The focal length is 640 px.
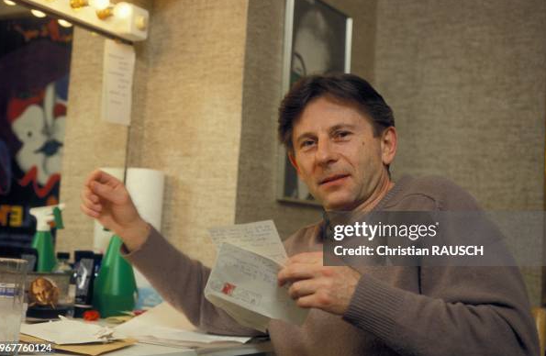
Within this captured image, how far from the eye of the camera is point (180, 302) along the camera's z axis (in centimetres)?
139

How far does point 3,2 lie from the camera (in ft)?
5.10

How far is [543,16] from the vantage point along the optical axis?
7.07ft

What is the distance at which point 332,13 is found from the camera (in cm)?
216

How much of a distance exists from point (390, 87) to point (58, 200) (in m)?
1.30

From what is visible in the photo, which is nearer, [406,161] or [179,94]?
[179,94]

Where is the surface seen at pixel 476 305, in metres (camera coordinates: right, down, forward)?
(0.31, 0.19, 0.96)

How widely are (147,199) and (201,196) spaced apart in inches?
5.9

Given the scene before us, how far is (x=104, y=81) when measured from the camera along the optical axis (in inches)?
71.2

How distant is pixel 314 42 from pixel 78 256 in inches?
39.7

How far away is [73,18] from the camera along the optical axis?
171 cm

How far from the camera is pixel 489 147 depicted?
86.9 inches

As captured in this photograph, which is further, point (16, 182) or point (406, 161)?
point (406, 161)

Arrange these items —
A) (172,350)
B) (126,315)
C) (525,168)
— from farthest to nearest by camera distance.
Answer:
(525,168), (126,315), (172,350)

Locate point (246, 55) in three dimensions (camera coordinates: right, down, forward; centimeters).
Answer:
(-7, -34, 177)

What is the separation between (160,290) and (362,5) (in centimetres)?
142

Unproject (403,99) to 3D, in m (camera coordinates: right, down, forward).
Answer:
(0.49, -0.29, 2.39)

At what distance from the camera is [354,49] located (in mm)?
2314

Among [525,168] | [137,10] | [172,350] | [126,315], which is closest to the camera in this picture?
[172,350]

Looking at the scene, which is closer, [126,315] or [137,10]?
[126,315]

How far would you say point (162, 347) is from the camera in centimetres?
117

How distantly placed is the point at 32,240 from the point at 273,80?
801 millimetres

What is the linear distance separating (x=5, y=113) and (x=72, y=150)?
0.22 metres
